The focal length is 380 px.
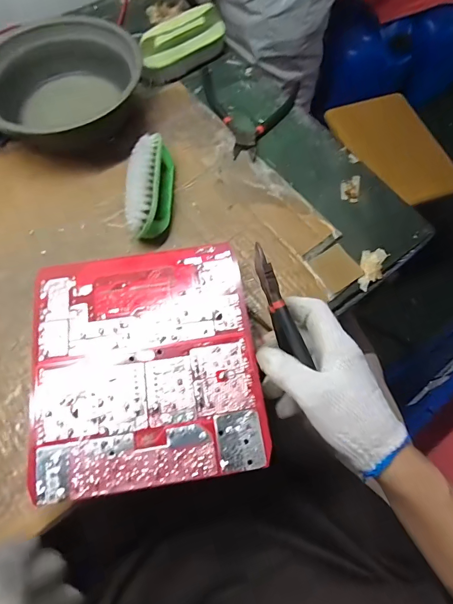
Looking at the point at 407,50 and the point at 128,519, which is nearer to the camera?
the point at 128,519

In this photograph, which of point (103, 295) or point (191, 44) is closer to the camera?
point (103, 295)

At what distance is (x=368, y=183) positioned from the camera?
443 mm

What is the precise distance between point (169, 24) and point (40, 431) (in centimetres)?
48.7

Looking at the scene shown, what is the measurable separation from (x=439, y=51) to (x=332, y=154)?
118.5 centimetres

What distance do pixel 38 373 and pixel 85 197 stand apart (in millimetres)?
217

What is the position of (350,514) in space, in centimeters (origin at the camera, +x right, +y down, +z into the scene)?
(14.1, 24.1, 42.5)

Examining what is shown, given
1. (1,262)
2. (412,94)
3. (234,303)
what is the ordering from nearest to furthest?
(234,303) → (1,262) → (412,94)

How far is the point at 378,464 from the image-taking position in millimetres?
269

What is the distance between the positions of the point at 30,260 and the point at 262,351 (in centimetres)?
27.0

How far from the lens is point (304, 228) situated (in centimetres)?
41.7

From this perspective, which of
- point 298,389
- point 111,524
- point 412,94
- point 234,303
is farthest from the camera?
point 412,94

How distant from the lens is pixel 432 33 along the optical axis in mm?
1222

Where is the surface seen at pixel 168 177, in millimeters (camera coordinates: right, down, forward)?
(-65, -139, 421)

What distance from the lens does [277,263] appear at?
40.1 cm

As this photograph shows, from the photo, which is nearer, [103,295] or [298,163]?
[103,295]

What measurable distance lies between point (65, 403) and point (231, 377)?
13.6 centimetres

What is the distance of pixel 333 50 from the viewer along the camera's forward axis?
111.1cm

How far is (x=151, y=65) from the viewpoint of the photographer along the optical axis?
48.3 centimetres

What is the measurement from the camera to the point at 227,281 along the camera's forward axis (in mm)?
345

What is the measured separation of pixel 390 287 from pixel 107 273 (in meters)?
1.12

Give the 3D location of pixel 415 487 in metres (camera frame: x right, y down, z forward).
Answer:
(0.136, 0.134, 0.272)

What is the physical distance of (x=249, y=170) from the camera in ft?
1.47
